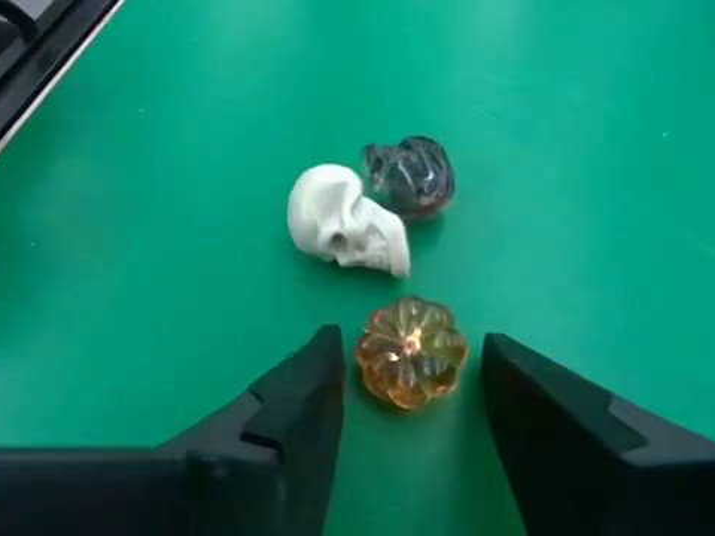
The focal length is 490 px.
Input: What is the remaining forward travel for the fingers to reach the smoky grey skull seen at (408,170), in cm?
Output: 2.1 centimeters
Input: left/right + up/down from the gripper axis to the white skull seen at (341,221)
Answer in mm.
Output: left 17 millimeters, up 27 millimeters
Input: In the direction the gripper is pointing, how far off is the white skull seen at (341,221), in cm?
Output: 1.2 centimeters
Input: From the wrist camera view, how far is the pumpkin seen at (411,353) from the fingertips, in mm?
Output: 6 millimeters
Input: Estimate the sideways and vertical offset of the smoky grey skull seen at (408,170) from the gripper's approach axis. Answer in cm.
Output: left 0.2 centimeters, up 3.7 centimeters
